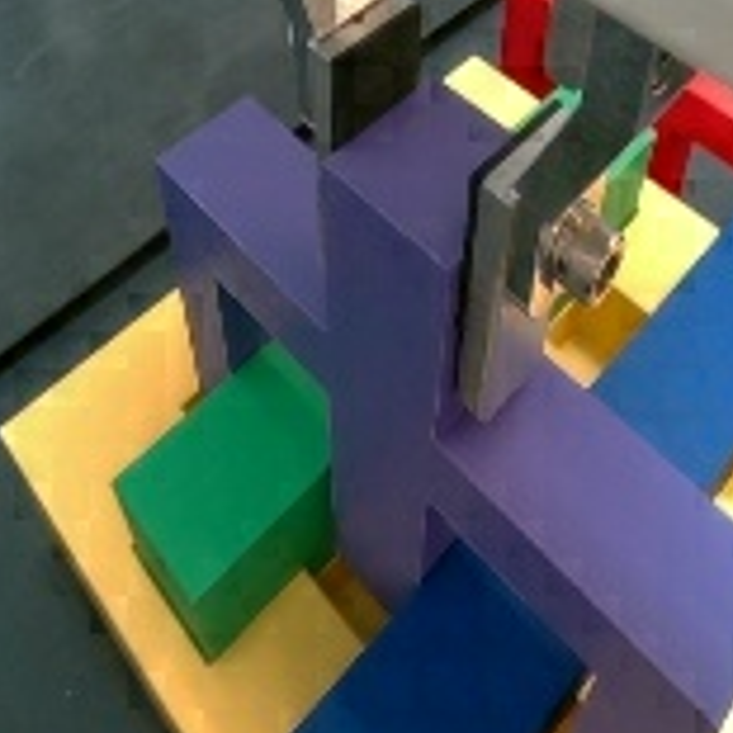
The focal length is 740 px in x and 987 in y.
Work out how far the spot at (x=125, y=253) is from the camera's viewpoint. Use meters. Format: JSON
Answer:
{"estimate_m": 0.348}
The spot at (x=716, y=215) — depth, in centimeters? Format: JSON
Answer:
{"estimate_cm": 36.5}
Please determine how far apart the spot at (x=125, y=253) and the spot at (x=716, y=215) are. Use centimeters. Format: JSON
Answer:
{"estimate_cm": 28.4}
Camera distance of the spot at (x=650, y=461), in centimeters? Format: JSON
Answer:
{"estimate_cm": 14.4}
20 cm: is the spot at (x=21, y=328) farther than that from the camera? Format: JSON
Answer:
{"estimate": true}
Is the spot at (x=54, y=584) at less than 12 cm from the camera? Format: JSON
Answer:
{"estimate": false}
